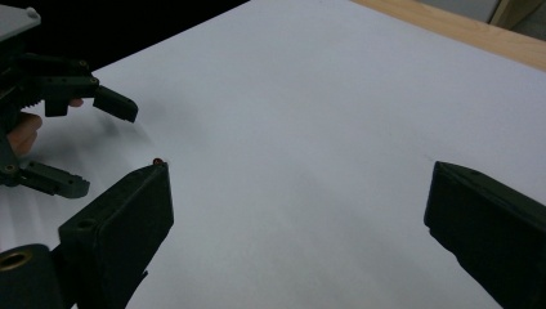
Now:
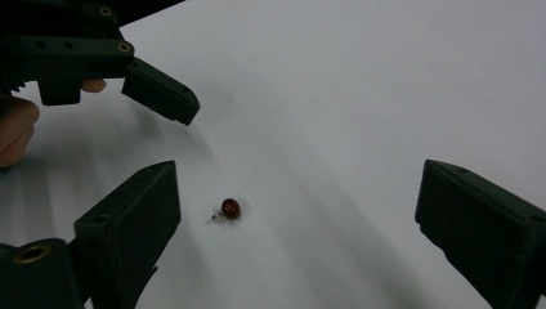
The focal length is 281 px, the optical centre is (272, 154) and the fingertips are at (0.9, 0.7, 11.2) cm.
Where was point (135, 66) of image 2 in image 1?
[100, 89]
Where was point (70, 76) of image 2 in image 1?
[63, 96]
